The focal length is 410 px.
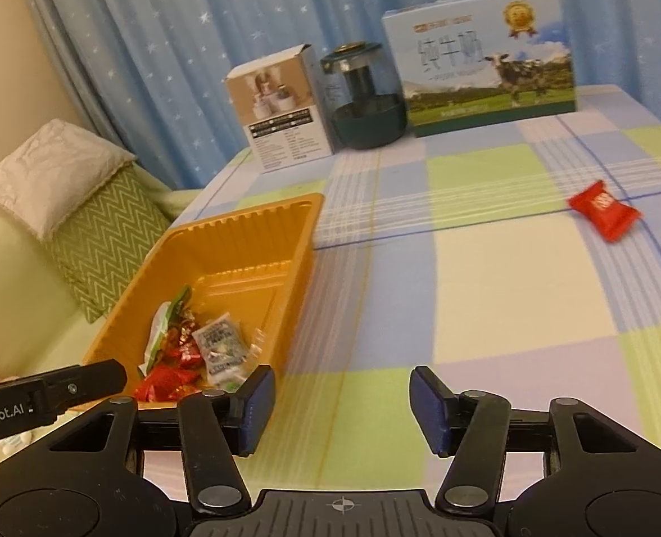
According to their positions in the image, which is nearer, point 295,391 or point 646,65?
point 295,391

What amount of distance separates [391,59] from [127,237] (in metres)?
0.981

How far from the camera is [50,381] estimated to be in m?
0.153

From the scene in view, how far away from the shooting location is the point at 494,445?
2.79 inches

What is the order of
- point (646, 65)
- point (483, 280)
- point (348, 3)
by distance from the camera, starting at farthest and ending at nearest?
point (348, 3) > point (646, 65) > point (483, 280)

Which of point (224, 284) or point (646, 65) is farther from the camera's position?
point (646, 65)

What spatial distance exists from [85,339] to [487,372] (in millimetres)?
1225

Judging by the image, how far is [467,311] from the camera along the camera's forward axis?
13.27 inches

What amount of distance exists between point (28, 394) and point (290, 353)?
0.250 meters

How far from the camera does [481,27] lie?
515 mm

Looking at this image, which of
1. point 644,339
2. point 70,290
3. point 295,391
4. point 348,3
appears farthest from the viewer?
point 70,290

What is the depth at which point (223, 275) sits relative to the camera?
504mm

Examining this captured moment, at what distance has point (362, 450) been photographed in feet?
0.887

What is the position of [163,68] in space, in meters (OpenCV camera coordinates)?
(-0.540, -0.642, 1.170)

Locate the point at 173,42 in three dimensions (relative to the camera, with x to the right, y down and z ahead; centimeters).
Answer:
(-49.0, -70.3, 111.3)

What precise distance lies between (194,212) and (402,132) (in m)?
0.373

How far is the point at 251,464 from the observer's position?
0.288 m

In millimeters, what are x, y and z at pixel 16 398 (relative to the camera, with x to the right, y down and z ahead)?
(-126, 51, 129)

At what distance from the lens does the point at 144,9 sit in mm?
1048

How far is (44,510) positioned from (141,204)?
137.6cm

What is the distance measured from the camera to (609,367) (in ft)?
0.803

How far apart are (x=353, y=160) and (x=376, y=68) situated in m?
0.153
